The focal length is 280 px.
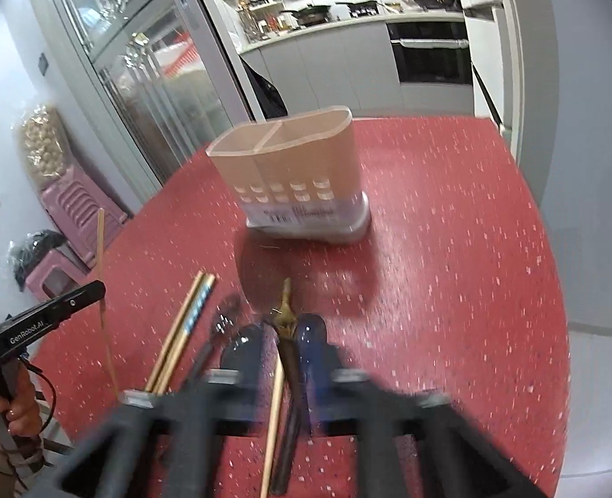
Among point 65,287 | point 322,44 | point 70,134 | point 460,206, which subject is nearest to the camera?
point 460,206

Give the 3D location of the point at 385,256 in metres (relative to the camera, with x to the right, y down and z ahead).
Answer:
(0.083, 0.007, 0.278)

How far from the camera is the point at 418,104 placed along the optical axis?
164.8 cm

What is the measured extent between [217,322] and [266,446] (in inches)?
5.51

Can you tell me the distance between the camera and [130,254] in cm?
43.6

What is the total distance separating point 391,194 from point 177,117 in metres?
0.792

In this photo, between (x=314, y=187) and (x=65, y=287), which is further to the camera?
(x=65, y=287)

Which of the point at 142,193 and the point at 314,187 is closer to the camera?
the point at 314,187

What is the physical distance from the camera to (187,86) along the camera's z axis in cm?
73.3

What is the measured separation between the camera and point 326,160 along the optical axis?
9.39 inches

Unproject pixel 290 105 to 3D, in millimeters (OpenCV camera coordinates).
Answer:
(-108, -1210, 2112)

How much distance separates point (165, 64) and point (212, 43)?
1.011ft

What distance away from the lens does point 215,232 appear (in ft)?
1.302

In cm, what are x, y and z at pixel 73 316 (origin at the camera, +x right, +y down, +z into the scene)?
(-42.3, 12.3, 36.2)

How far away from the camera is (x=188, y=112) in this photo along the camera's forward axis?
793mm

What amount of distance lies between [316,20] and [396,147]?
1.945 meters

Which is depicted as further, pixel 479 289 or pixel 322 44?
pixel 322 44

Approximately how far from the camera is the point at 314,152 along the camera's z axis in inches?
9.13

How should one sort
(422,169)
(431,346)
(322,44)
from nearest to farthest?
(431,346) < (422,169) < (322,44)

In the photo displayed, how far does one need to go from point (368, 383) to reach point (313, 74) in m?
2.212

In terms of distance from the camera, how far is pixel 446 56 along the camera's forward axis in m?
1.275

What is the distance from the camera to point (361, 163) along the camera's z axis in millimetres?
419

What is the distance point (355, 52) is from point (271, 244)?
185.6 centimetres
